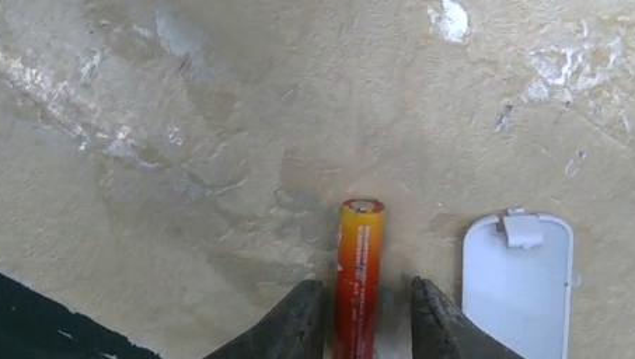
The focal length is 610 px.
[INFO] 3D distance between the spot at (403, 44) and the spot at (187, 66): 4.9 centimeters
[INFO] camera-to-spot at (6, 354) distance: 16.2 centimeters
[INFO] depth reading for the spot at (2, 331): 16.0 centimeters
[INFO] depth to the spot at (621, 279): 14.9 centimeters
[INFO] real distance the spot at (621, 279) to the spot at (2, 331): 15.9 centimeters
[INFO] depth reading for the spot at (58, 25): 13.9 centimeters
